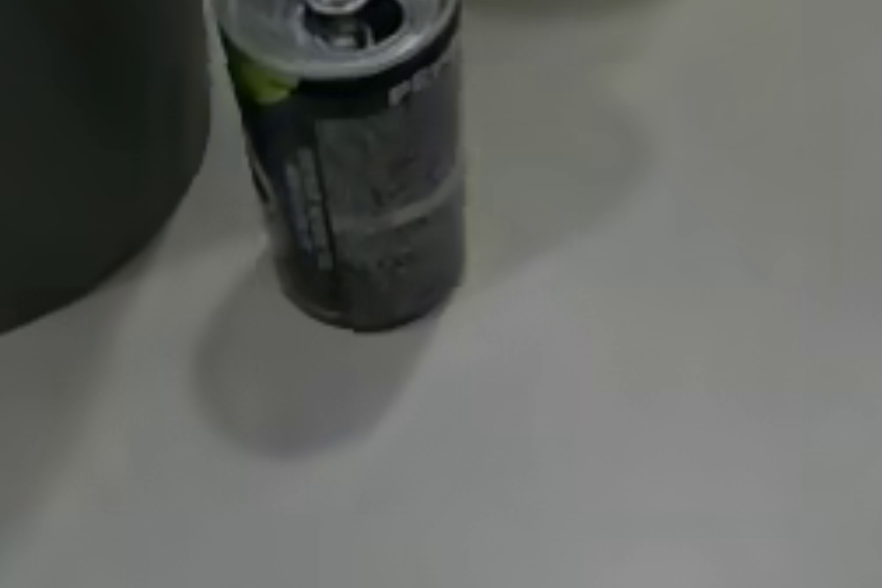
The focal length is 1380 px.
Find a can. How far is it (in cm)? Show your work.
Location: (344, 106)
Endpoints: (241, 116), (458, 111)
Size in pixels = √((458 - 241)² + (116 - 111)²) = 217 px
True size ≈ 4.8 cm
Distance from the camera = focal length × true size / size in pixels = 1380 × 4.8 / 217 = 30.5 cm
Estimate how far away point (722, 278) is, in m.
0.372
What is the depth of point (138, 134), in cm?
34.4
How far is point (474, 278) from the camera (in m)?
0.372
